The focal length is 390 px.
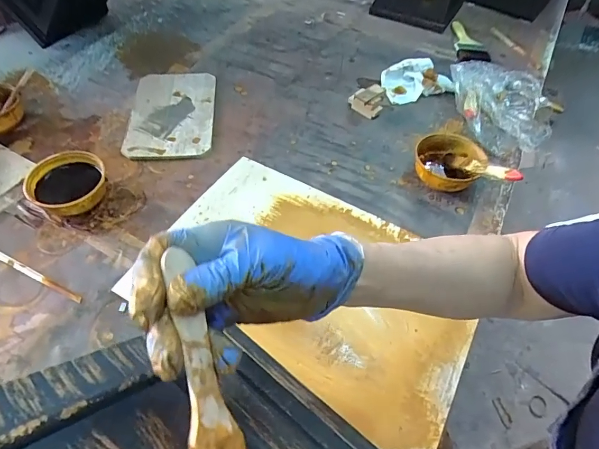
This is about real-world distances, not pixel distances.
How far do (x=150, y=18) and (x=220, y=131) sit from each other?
496 mm

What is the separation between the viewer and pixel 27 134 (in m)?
0.69

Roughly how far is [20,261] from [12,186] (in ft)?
0.51

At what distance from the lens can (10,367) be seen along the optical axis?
1.504 feet

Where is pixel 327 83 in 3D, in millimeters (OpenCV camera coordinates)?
(58, -294, 810)

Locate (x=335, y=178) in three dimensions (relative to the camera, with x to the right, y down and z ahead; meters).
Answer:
(0.061, -0.079, 0.661)

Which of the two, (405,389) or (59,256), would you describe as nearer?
(405,389)

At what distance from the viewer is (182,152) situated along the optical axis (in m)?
0.68

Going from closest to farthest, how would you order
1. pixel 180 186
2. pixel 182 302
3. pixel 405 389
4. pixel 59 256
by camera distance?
pixel 182 302 < pixel 405 389 < pixel 59 256 < pixel 180 186

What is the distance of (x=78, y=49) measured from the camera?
879 mm

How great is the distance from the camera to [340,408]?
1.467ft

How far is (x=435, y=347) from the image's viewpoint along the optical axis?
0.50 meters

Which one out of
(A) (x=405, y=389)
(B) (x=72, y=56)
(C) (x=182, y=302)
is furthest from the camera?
(B) (x=72, y=56)

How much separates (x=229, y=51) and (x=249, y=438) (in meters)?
0.81

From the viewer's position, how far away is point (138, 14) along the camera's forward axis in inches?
39.32

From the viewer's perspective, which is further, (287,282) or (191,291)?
(287,282)

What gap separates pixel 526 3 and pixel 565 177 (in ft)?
2.96

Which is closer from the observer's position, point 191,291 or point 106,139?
point 191,291

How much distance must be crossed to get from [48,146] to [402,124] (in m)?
0.65

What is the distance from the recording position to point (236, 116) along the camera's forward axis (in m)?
0.74

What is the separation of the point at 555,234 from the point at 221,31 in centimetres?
91.1

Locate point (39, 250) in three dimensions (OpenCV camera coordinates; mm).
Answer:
(-382, 38, 559)

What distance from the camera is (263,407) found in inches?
11.42
